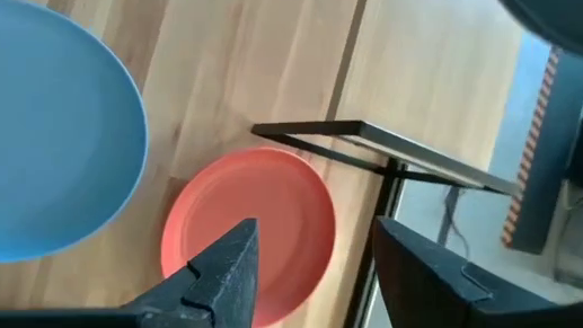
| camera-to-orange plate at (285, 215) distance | 17 inches |
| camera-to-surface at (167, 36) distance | 14 inches |
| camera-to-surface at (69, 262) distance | 13 inches |
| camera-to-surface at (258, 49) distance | 15 inches |
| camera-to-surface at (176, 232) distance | 14 inches |
